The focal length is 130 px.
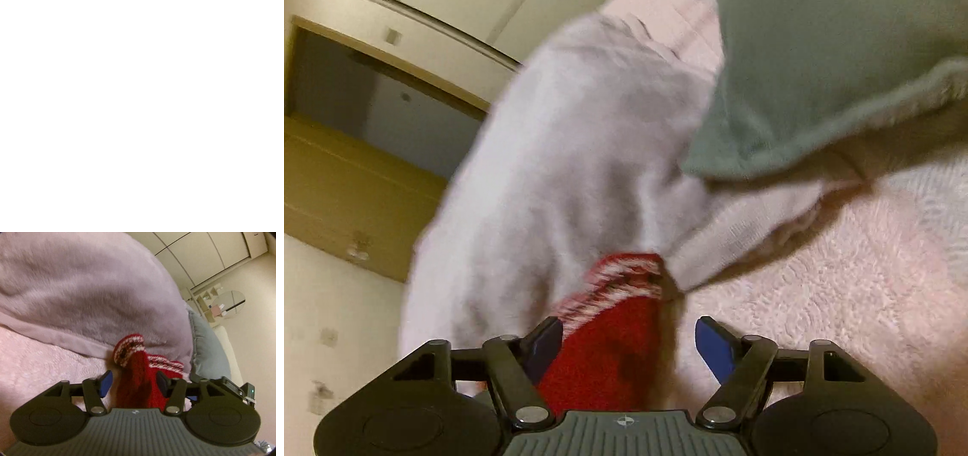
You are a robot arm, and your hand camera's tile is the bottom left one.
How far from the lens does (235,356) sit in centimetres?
107.9

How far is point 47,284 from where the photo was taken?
3.43 inches

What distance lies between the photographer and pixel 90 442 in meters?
0.039

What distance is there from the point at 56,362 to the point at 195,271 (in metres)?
1.922

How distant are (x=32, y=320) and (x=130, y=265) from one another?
0.424 ft

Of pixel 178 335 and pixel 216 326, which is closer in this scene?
pixel 178 335

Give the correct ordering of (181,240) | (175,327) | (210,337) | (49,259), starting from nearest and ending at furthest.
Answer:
(49,259) < (175,327) < (210,337) < (181,240)

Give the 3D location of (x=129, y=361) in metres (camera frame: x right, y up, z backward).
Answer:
(-0.008, -0.020, -0.161)

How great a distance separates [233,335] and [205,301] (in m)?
0.547

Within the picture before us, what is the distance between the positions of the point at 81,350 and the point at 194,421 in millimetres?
132

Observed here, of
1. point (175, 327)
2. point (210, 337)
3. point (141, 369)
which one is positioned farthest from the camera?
point (210, 337)

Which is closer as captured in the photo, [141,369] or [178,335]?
[141,369]

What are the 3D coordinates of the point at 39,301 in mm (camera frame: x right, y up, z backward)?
(-92, 42, -91)

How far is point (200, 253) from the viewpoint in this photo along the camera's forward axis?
47.10 inches

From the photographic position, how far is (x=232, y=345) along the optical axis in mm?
1135

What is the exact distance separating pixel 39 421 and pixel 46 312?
0.102 meters

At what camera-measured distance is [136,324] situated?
0.581ft

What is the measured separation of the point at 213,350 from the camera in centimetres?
41.3

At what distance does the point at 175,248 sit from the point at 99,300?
1.706m

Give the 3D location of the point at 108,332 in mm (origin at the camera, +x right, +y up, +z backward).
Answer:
(-35, 17, -162)

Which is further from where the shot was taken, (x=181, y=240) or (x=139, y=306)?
(x=181, y=240)

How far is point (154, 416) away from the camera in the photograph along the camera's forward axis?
0.057 metres

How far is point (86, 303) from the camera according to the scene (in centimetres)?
12.4
